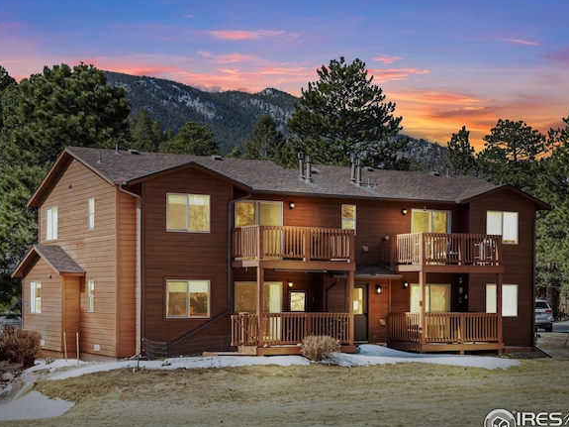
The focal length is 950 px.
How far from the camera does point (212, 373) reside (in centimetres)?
2596

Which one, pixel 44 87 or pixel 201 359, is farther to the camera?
pixel 44 87

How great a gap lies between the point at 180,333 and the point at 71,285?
4686mm

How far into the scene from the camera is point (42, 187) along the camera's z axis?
3595 cm

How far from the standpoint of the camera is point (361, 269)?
33120mm

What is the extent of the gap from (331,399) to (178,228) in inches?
400

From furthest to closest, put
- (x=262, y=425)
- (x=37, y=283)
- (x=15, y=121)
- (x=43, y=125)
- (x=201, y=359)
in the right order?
(x=15, y=121) → (x=43, y=125) → (x=37, y=283) → (x=201, y=359) → (x=262, y=425)

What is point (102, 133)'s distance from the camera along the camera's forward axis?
159 feet

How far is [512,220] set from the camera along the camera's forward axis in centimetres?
3609

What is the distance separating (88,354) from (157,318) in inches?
132

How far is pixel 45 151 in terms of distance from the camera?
158 ft

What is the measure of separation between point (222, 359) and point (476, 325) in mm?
9805

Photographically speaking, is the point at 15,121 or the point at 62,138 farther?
the point at 15,121

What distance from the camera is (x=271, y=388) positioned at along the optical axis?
79.1 ft

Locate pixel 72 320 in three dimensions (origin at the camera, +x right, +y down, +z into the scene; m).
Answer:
(-7.19, 3.63, 32.30)

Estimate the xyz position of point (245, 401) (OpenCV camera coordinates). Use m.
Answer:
(-0.90, 4.40, 22.27)

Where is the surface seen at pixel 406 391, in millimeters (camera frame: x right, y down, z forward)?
(3044, 4454, 23752)

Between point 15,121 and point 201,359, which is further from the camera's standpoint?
point 15,121

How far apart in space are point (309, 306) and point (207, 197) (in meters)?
5.51

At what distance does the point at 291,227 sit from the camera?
30.6 meters

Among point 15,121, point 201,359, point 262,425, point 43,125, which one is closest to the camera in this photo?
point 262,425

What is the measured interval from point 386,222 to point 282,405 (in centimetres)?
1449

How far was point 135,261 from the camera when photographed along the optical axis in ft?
98.6
